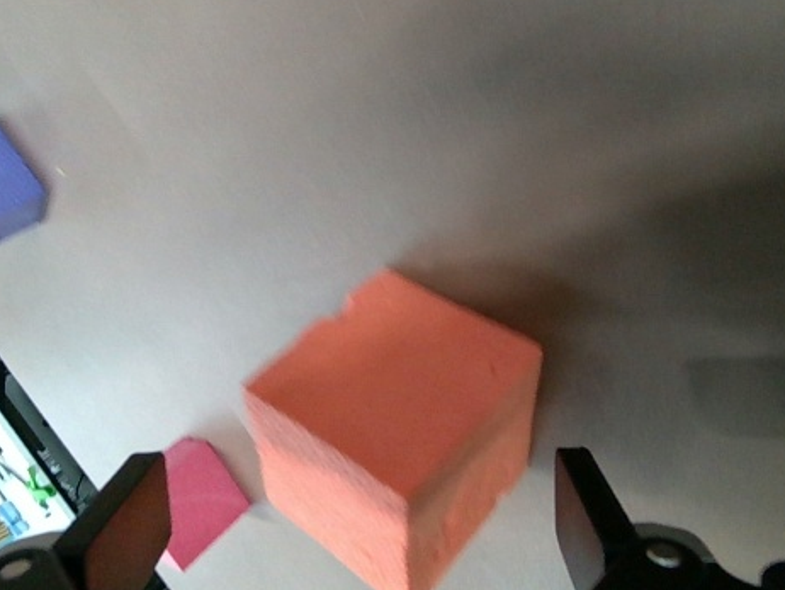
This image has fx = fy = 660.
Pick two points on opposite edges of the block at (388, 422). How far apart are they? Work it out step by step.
Actual size ≈ 8.2 cm
Edges: (306, 531), (472, 313)
Size in the image = √((472 - 306)² + (531 - 313)²) = 274 px
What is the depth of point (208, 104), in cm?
24.0
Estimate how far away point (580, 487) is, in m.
0.131
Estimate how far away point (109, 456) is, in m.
0.739
